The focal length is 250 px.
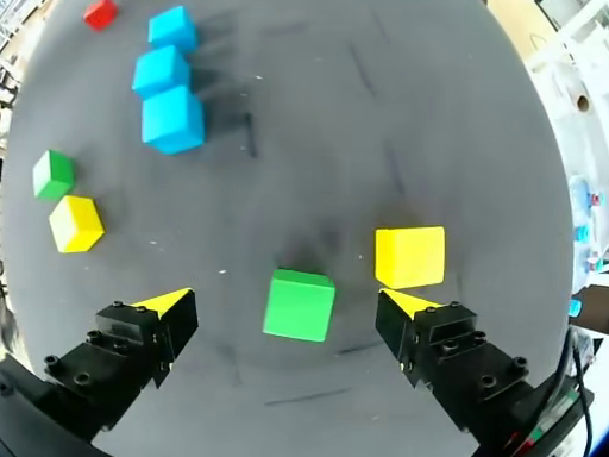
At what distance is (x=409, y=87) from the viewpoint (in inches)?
5.77

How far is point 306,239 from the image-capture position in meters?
0.15

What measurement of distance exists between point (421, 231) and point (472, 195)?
0.236 feet

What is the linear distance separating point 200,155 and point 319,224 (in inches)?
3.40

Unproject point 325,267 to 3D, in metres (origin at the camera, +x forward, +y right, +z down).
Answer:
(0.147, 0.012, 0.023)

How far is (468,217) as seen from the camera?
0.15 meters

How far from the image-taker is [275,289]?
116mm

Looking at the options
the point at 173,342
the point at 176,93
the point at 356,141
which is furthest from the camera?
the point at 356,141

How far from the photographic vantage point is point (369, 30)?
0.15 metres

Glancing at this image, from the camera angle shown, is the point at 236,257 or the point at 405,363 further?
the point at 236,257

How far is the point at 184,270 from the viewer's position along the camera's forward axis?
14.5 centimetres

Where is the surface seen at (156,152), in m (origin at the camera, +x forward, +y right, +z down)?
(0.145, -0.101, -0.050)

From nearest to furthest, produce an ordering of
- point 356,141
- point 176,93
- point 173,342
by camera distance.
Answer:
point 173,342, point 176,93, point 356,141

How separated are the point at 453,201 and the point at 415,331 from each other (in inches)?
4.36

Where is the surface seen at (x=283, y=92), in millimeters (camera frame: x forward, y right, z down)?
(146, -13, -88)

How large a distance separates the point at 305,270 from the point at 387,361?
0.09m

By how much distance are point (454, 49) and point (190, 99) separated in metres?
0.22

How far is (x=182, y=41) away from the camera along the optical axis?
0.425 feet

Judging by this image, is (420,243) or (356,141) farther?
(356,141)

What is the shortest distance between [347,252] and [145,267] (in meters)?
0.13

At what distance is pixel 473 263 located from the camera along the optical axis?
14.8 cm

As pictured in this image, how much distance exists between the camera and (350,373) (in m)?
0.15

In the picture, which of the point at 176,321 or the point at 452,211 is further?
the point at 452,211
